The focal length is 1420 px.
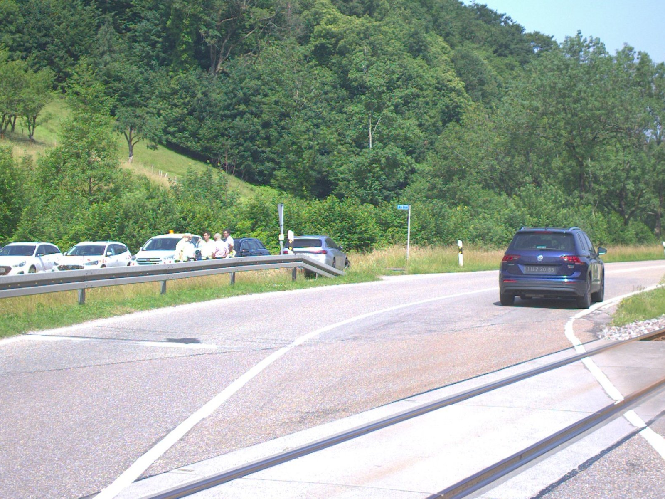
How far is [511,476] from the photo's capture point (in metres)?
8.46

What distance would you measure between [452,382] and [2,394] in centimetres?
433

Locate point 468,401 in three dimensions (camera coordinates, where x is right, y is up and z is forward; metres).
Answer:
(1.14, -1.28, 12.02)

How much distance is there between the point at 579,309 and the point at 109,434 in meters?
17.6

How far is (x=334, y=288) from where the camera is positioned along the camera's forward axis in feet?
98.9

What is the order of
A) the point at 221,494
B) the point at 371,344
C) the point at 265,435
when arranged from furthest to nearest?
the point at 371,344 > the point at 265,435 > the point at 221,494

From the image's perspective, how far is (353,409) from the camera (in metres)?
11.4

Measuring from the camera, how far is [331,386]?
12847 mm

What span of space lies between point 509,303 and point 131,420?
58.1 ft

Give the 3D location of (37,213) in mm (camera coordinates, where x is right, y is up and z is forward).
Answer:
(-13248, 1626, 63858)

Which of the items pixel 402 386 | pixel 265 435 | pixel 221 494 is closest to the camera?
pixel 221 494

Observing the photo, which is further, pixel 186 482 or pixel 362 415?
pixel 362 415

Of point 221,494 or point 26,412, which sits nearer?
point 221,494

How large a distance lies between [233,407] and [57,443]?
211 centimetres

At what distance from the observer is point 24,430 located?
32.3ft

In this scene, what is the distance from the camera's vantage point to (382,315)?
75.5 feet

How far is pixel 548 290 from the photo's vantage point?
92.0 ft

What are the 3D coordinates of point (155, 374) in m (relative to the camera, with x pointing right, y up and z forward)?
(-1.67, -1.17, 13.47)

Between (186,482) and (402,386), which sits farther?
(402,386)

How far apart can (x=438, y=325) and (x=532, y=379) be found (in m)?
7.52

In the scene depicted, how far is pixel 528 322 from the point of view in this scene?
874 inches

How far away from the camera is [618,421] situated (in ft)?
35.5

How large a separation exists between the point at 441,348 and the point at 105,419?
23.4ft
